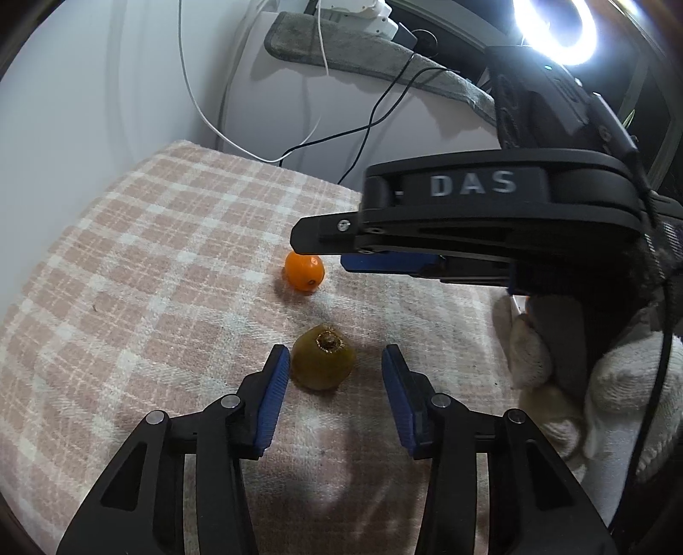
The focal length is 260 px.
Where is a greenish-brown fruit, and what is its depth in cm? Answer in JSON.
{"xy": [323, 357], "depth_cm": 11.6}
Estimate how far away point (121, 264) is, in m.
0.125
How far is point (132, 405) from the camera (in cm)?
8.3
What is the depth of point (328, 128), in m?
0.365
